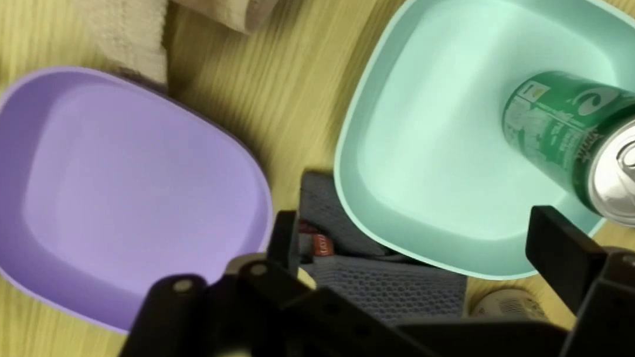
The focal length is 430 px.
Estimate how far from the lens the point at (x=196, y=142) is. Tell me briefly.
=> 11.7 inches, roughly.
Of the point at (x=97, y=24) and the point at (x=254, y=43), which lies nearer to the camera? Answer in a sentence.
=> It's the point at (x=97, y=24).
What's the range from the camera to the point at (x=315, y=83)? Answer in a sentence.
=> That's 11.0 inches.
Distance, the point at (x=97, y=24) to the point at (x=542, y=190)? Tell me briefly.
=> About 11.7 inches.
Please verify whether the lens is less than 23 inches from the point at (x=144, y=265). Yes or no?
=> yes
How far would I have to move to get from the point at (x=196, y=142) to the point at (x=432, y=176) in a straight line? Tell me briefly.
=> ~6.5 inches
Can you tell how far the point at (x=432, y=176) is from the camera? Tell me briefly.
=> Roughly 11.8 inches.
